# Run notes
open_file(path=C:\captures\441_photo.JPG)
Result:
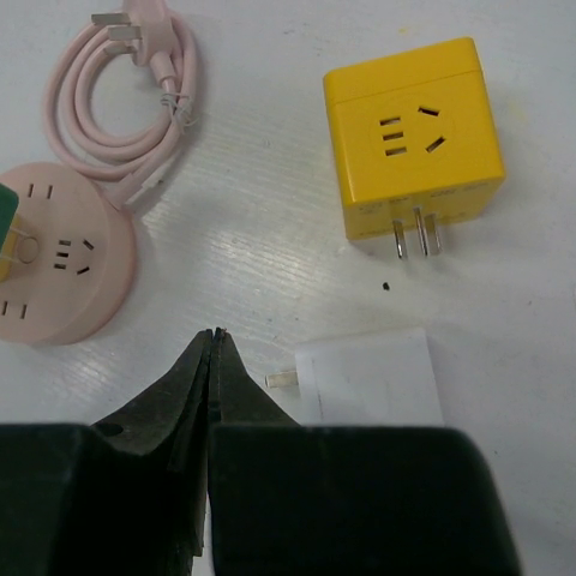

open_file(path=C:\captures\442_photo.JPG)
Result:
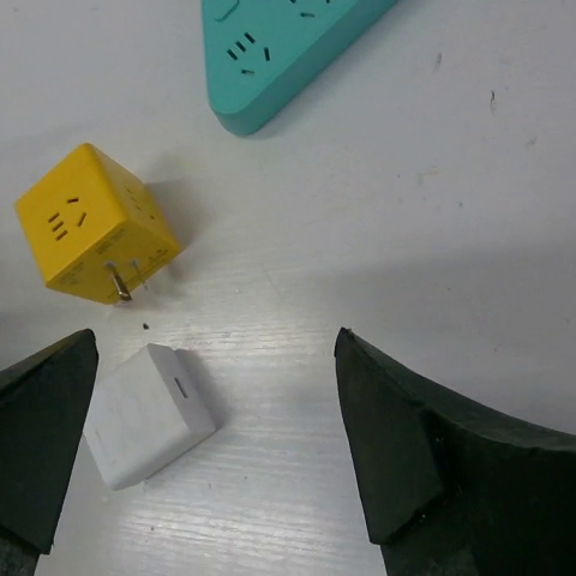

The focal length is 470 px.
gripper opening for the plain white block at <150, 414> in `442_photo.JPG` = 62mm
